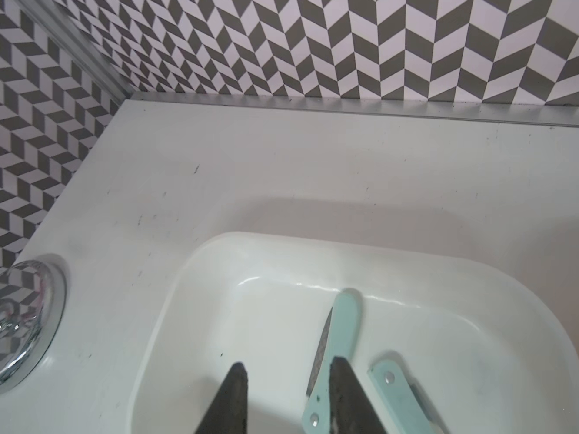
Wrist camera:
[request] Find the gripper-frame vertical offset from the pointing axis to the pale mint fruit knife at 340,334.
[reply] 0.096 m down
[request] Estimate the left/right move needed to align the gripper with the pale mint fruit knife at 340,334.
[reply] 0.059 m right
